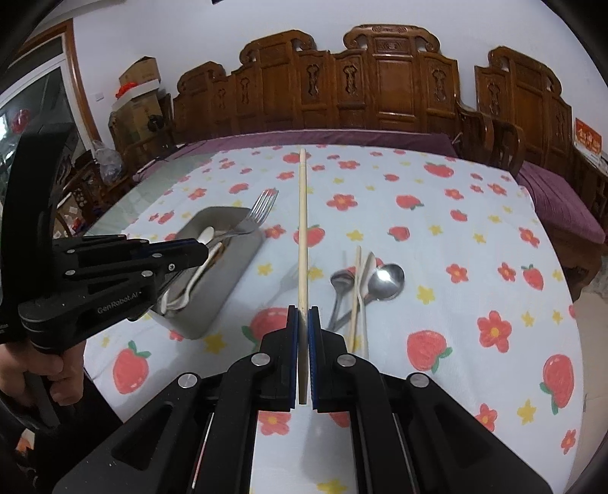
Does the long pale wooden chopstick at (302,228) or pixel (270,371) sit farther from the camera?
The long pale wooden chopstick at (302,228) is more distant.
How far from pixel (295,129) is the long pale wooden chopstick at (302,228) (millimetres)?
Roughly 1344 mm.
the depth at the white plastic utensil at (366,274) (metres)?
I'd estimate 0.274 m.
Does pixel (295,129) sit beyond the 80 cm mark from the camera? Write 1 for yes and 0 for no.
1
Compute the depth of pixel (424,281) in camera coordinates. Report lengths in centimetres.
Pixel (424,281) sits about 27.4 cm away.
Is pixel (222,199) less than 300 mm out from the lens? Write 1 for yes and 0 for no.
0
